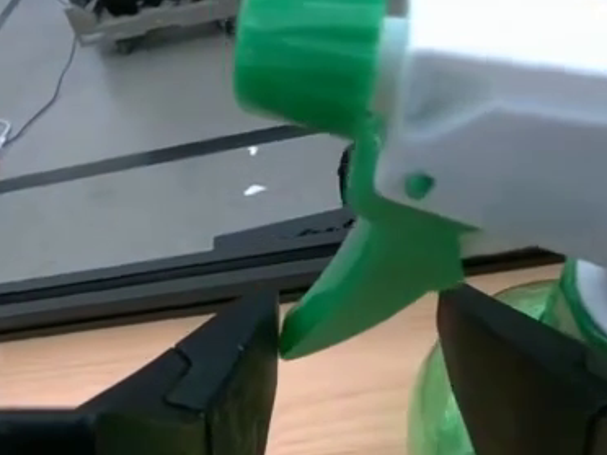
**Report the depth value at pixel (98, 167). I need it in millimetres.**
~1722 mm

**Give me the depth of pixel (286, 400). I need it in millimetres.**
~202 mm

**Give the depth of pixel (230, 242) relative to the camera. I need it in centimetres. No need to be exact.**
~24 cm

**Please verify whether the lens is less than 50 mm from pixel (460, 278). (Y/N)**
N

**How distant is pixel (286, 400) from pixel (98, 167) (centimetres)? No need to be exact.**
~168 cm

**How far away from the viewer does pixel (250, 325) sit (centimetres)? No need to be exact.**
~8 cm

